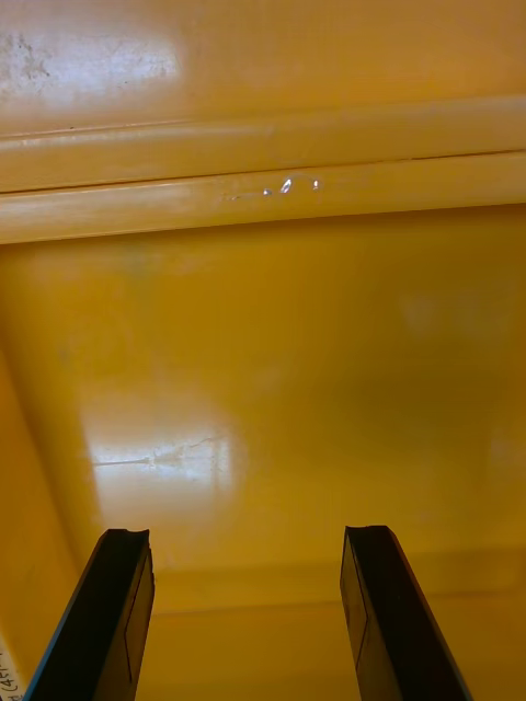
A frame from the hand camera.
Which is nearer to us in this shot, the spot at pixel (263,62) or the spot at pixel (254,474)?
the spot at pixel (263,62)
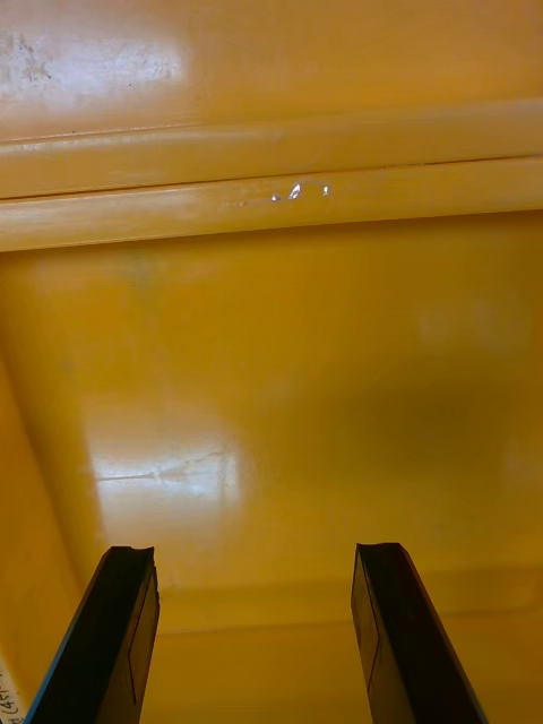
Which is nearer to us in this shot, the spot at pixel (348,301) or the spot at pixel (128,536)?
the spot at pixel (348,301)
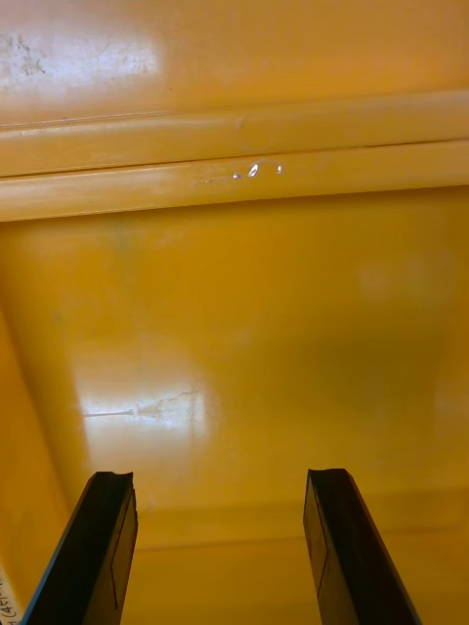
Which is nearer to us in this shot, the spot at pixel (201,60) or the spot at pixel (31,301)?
the spot at pixel (201,60)
